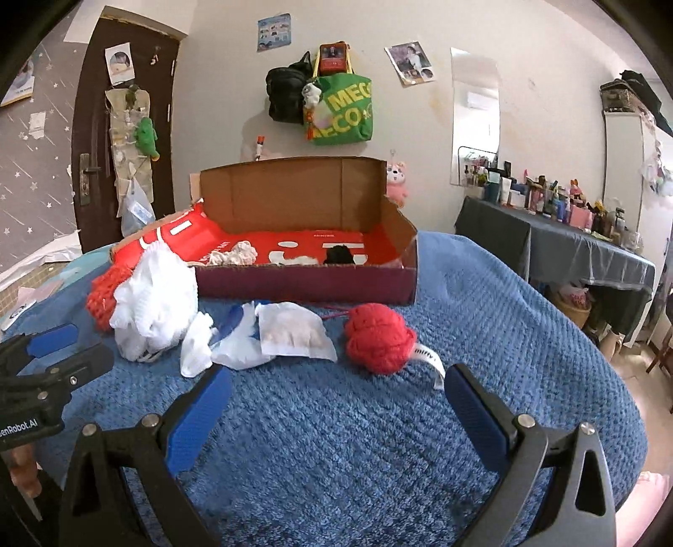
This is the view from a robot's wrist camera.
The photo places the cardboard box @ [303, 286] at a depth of 0.223 m.
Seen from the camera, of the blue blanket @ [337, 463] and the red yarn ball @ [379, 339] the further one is the red yarn ball.
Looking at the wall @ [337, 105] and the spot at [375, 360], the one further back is the wall @ [337, 105].
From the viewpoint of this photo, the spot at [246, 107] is 1.113 m away.
